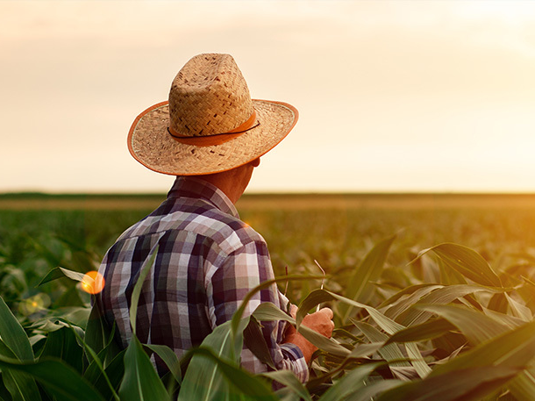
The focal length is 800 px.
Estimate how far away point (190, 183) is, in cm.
167.4
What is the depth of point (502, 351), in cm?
110.7
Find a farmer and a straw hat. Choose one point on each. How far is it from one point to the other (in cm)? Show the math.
Farmer: at (203, 220), depth ≈ 158.4 cm
Straw hat: at (208, 122), depth ≈ 169.6 cm
Offset in the image plane ≈ 21.0 cm
Depth offset = 169.6 - 158.4 = 11.2 cm
Distance = √(offset in the image plane² + depth offset²) = √(21.0² + 11.2²) = 23.8 cm
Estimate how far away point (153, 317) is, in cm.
157.8
